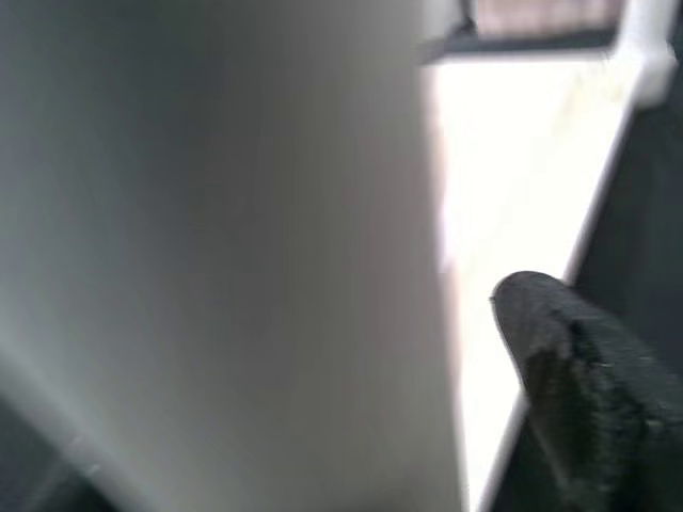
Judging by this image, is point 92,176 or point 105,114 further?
point 105,114

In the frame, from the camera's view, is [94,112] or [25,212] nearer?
[25,212]

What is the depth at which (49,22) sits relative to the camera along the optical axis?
0.083m

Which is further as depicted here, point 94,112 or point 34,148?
point 94,112

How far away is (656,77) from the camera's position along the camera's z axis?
1.234 ft

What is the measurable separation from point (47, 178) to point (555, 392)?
0.254ft

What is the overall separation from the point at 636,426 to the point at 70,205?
0.274 feet

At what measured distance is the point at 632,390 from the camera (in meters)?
0.064

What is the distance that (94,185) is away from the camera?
5.1cm

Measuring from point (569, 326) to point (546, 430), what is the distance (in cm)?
1.8

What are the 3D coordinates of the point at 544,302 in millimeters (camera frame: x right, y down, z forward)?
(39, 9, 82)

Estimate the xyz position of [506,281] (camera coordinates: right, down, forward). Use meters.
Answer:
(0.037, 0.006, 0.098)

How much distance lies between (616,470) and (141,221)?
7.8 cm

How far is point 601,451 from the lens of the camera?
0.068 meters

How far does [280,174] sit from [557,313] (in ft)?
0.187

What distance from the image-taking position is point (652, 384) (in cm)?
6.5

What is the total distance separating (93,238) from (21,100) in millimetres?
61

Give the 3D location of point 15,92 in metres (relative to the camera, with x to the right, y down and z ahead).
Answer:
(-0.070, -0.035, 0.092)

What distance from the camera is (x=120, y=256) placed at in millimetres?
61

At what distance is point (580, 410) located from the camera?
0.067 metres

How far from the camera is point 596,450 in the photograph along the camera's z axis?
2.69 inches
